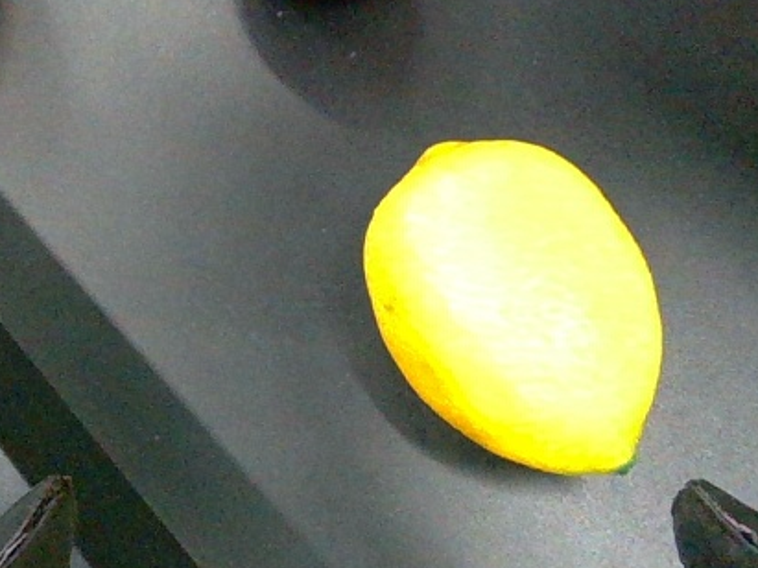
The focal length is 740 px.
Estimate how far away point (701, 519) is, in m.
0.094
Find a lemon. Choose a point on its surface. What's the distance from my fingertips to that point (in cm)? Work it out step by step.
Where the fingertips would meet: pixel (366, 506), depth ≈ 10.0 cm
Lemon: pixel (511, 286), depth ≈ 15.5 cm
Forward = object depth - fingertip depth = 15.5 - 10.0 = 5.5 cm
Right of the fingertips ≈ 3.5 cm
Down from the fingertips ≈ -3.4 cm
Total distance = √(forward² + right² + down²) = √(5.5² + 3.5² + (-3.4)²) = 7.4 cm
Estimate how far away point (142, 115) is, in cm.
24.4
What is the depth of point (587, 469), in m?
0.160
